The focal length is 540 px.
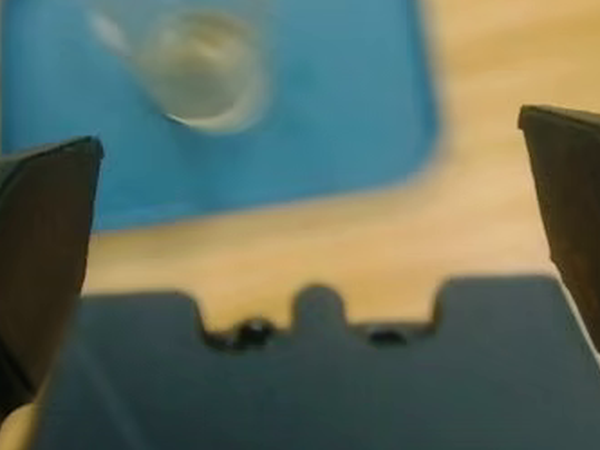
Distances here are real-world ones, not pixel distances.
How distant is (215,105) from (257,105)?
0.024m

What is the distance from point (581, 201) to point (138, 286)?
0.236 meters

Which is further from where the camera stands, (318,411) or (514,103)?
(514,103)

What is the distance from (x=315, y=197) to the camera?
29.2 centimetres

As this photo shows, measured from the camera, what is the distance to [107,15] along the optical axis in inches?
11.78

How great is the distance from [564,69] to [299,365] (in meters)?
0.313

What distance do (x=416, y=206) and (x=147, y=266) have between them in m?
0.148

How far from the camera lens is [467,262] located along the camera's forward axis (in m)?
0.291

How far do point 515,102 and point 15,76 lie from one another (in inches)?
11.14

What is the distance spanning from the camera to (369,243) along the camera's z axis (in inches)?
11.45

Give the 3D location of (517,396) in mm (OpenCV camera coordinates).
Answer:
(19, 15, 48)

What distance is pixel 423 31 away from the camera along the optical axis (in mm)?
296

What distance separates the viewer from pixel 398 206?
0.293m

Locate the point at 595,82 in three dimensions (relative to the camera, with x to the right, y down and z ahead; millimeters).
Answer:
(171, -82, 303)

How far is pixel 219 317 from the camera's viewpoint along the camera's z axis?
0.285 m

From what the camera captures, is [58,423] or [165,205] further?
[165,205]

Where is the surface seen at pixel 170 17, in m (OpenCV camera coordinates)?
(-0.072, -0.115, 0.289)

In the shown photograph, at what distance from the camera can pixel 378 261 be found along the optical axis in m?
0.290

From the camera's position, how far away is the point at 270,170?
0.292 metres

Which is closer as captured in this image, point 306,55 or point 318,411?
point 318,411

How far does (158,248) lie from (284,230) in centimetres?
6.8
